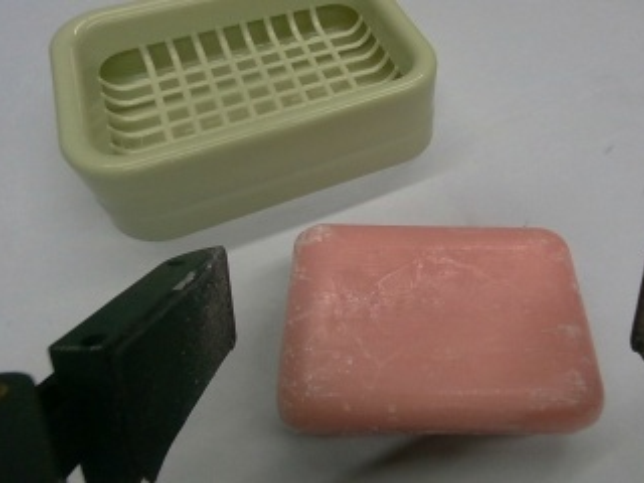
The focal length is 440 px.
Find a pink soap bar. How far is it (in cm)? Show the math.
Pixel: (437, 345)
Edges: (284, 330), (588, 330)
Span in pixels = 588 − 284 = 304 px
Physical span ≈ 7.3 cm
Depth = focal length × physical span ÷ span in pixels = 440 × 7.3 ÷ 304 = 10.6 cm
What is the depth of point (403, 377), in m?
0.097
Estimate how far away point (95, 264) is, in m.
0.142
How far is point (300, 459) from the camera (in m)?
0.115
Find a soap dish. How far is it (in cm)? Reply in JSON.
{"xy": [238, 103], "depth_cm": 15.7}
